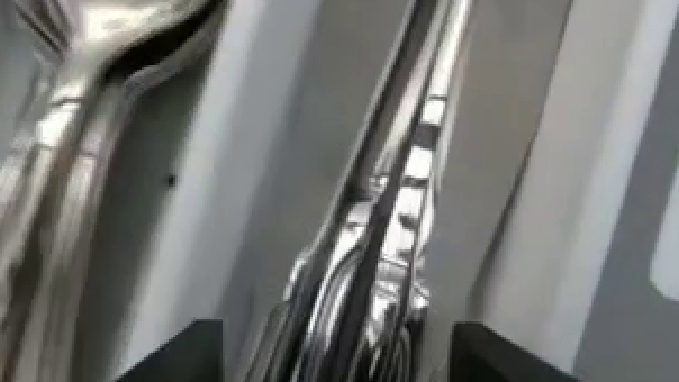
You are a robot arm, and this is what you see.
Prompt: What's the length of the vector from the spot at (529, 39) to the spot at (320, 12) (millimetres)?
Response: 41 millimetres

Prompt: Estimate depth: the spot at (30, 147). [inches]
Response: 5.0 inches

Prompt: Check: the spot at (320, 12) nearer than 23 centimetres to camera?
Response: Yep

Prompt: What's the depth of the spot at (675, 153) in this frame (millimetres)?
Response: 148 millimetres

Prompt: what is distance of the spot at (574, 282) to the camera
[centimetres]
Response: 11.7 centimetres

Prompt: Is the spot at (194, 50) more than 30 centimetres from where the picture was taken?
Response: Nope

